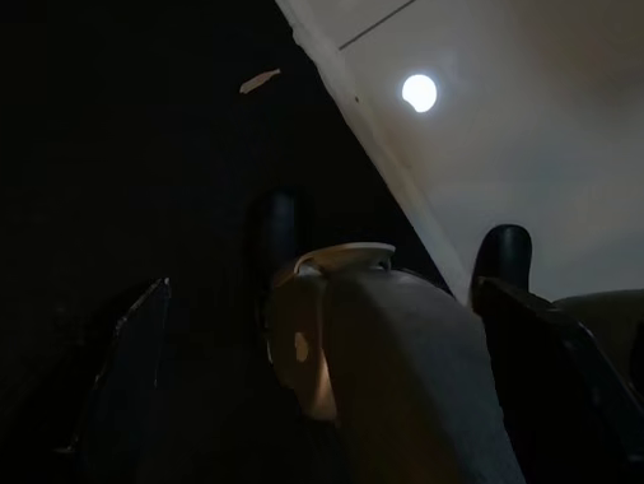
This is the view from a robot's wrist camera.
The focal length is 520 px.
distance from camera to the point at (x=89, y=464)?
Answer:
Maybe 2.7 inches.
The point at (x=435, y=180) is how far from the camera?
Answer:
About 25.8 inches from the camera.
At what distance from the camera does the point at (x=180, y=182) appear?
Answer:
Estimated at 23.2 inches.
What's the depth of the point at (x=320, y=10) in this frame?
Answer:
It's 23.9 inches away.
